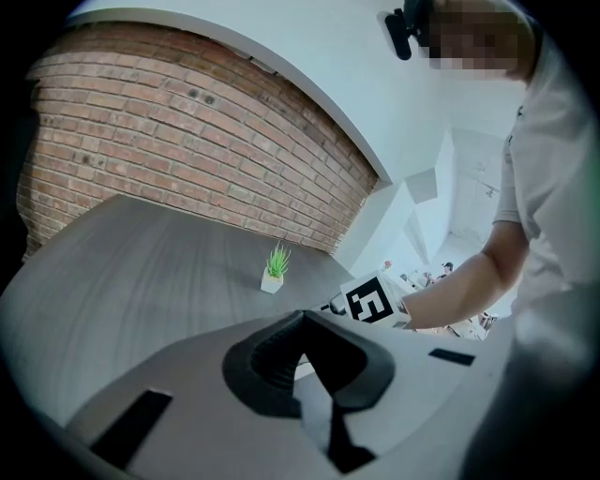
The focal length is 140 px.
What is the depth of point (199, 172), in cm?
45.9
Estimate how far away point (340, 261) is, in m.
1.056
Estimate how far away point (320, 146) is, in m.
0.641
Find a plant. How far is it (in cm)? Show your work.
Location: (279, 255)
Endpoints: (271, 276), (285, 249)
Size in pixels = sqrt((285 - 271)**2 + (276 - 249)**2) = 30 px
True size ~ 7.7 cm
Distance from the camera = focal length * true size / size in pixels = 140 * 7.7 / 30 = 35.9 cm
